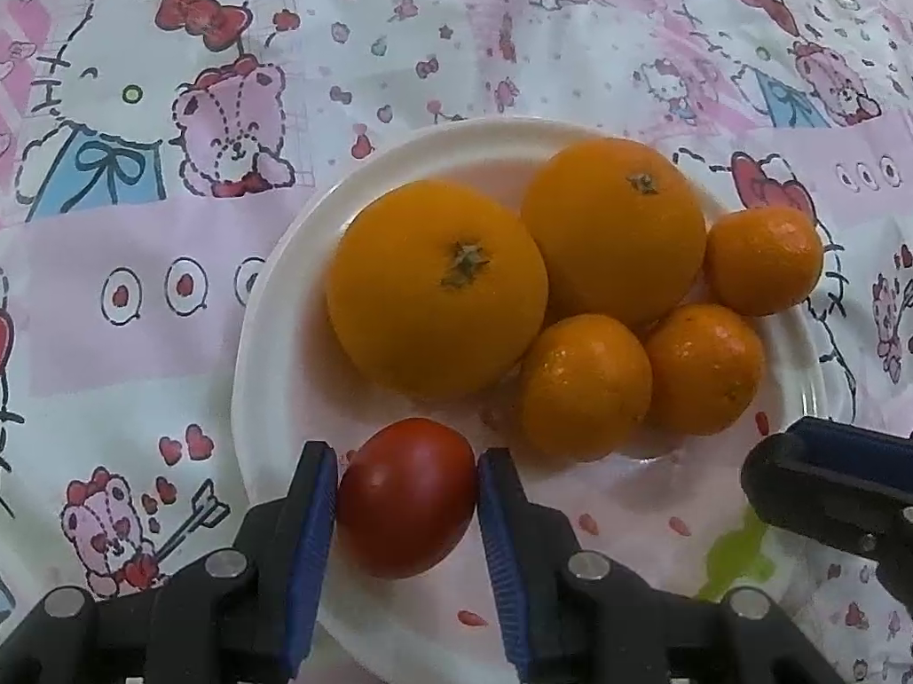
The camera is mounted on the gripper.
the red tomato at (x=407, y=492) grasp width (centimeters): 2.9
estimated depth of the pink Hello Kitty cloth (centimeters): 19.6
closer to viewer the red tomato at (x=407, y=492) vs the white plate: red tomato
